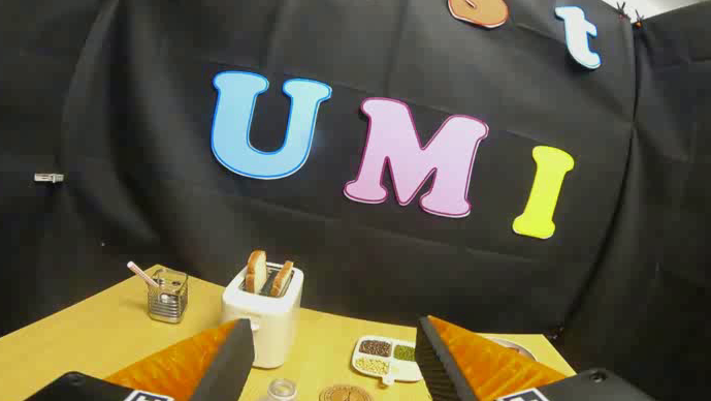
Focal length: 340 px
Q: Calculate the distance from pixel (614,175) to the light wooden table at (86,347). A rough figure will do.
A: About 152 centimeters apart.
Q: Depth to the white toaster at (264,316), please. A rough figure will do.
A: Its depth is about 49 centimeters.
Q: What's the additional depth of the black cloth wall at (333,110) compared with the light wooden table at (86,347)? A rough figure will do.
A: The black cloth wall at (333,110) sits 42 centimeters further back.
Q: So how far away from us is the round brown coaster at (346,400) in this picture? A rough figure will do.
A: 48 centimeters from the camera.
